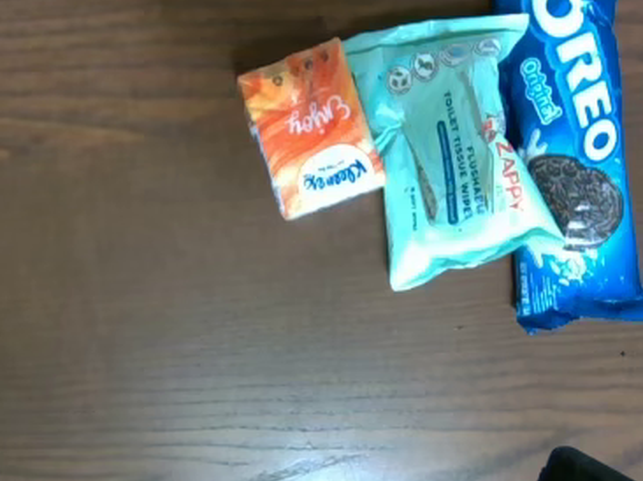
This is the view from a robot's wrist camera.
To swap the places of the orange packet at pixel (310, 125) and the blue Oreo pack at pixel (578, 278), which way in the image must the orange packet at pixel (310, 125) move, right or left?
Right.
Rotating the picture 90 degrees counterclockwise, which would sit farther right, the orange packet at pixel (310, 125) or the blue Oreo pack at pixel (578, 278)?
The blue Oreo pack.
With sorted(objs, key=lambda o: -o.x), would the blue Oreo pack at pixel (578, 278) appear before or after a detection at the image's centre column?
Before.
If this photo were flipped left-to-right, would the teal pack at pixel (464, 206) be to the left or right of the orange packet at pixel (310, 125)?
Left.
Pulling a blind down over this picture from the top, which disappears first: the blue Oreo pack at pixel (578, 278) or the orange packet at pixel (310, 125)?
The orange packet.
